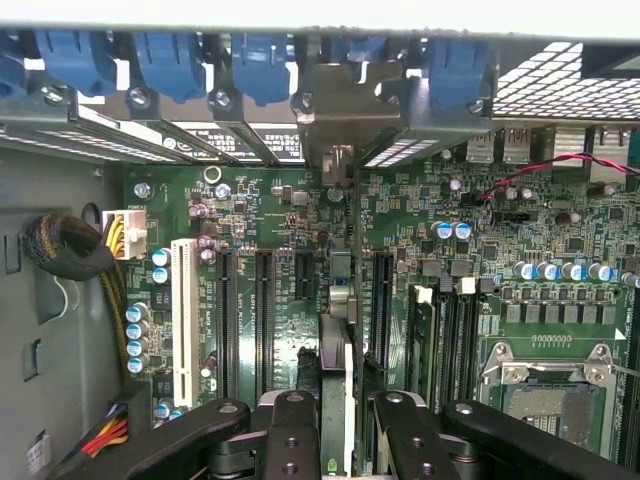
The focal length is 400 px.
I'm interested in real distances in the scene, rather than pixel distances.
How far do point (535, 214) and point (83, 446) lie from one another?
24.4 cm

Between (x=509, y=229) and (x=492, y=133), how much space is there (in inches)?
2.11

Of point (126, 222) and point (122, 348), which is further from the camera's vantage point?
point (122, 348)

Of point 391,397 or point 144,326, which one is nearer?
point 391,397

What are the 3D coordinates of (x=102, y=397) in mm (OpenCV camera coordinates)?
(-110, 78, 199)

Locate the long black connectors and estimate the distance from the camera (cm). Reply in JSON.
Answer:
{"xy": [381, 299], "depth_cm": 20.8}

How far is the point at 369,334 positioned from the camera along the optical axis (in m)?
0.21

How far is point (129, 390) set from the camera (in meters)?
0.20

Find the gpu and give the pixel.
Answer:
(338, 351)

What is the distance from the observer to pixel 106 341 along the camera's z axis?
202mm

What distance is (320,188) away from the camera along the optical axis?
0.21 m

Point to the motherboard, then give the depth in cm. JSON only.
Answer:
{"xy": [271, 210], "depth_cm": 20.6}

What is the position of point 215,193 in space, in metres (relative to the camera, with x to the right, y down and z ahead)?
(-0.054, -0.027, 0.205)

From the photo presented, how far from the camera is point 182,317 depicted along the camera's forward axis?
201 millimetres

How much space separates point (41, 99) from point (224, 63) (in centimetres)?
4.5

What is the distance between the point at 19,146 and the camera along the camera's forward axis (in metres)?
0.13

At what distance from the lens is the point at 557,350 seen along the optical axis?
0.705 ft

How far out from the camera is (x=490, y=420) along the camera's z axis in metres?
0.09

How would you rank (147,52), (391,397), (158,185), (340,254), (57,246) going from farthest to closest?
(158,185)
(340,254)
(57,246)
(391,397)
(147,52)

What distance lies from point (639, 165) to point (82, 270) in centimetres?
27.1
